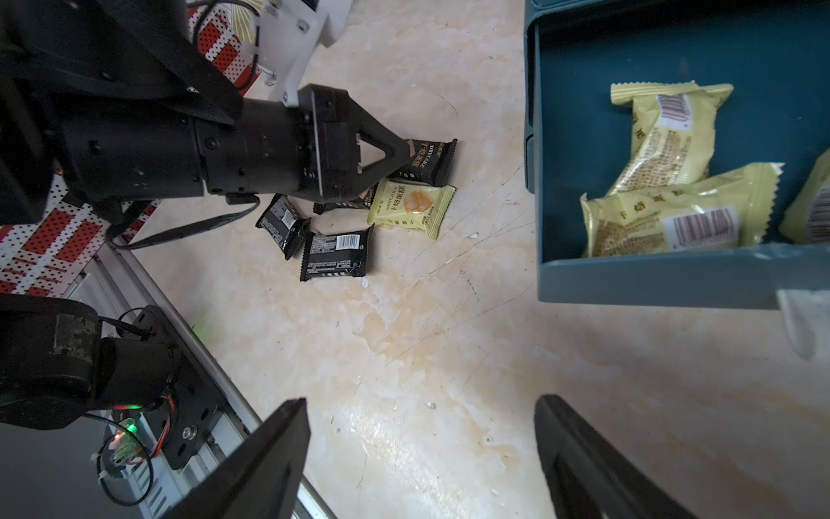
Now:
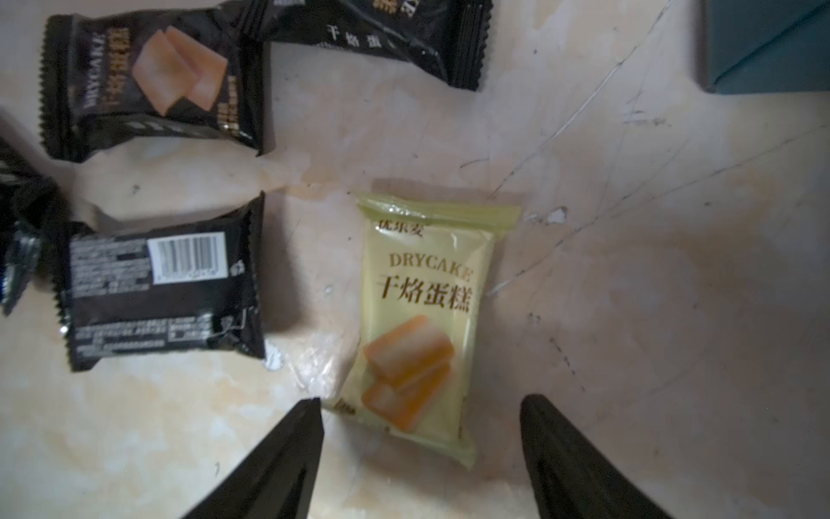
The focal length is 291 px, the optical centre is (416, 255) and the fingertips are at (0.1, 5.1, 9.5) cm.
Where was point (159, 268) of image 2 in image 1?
[338, 245]
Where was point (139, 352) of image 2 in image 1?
[325, 273]
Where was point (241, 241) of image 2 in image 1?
[364, 239]
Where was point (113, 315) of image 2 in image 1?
[320, 260]
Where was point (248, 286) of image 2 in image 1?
[364, 252]
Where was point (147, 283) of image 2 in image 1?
[333, 249]
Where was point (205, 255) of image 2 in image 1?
[353, 241]
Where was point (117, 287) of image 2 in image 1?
[324, 251]
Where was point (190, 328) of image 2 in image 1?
[343, 264]
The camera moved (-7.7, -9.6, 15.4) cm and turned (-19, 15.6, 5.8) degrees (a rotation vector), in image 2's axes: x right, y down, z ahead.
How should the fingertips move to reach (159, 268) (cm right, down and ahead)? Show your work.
Match in image 1: (338, 245)
Lens distortion: small
Without the rotation = (338, 245) rotated by (19, -15.6, -5.8) degrees = (227, 149)
Parallax in y = 149 - 268 = -119 px
Pixels from centre = 149 - 255 = -106 px
Depth = (focal length * move down - pixels from centre * move ahead) / parallax = (291 * (-9.6) - (-106) * 15.4) / (-119) = (-2793.6 - (-1632.4)) / (-119) = -1161.2 / (-119) = 9.8 cm
Right of the camera = (x - centre x) * depth / focal length = (159 - 416) * 9.8 / 291 = -8.7 cm
Down from the camera = (y - centre y) * depth / focal length = (268 - 255) * 9.8 / 291 = 0.4 cm
Offset = (right, down, depth) - fingertips = (-8.7, 0.4, 9.8) - (0.1, 5.1, 9.5) = (-8.8, -4.7, 0.3) cm
Between the fingers? no
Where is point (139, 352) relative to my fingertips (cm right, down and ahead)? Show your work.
Match in image 1: (325, 273)
Lens distortion: small
Without the rotation = (325, 273) rotated by (19, -15.6, -5.8) degrees = (219, 185)
Parallax in y = 185 - 352 = -167 px
Pixels from centre = 185 - 255 = -70 px
Depth = (focal length * move down - pixels from centre * move ahead) / parallax = (291 * (-9.6) - (-70) * 15.4) / (-167) = (-2793.6 - (-1078)) / (-167) = -1715.6 / (-167) = 10.3 cm
Right of the camera ~ -9.9 cm
Down from the camera ~ 3.2 cm
Offset = (right, down, depth) - fingertips = (-9.9, 3.2, 10.3) - (0.1, 5.1, 9.5) = (-10.0, -1.9, 0.8) cm
Between the fingers? no
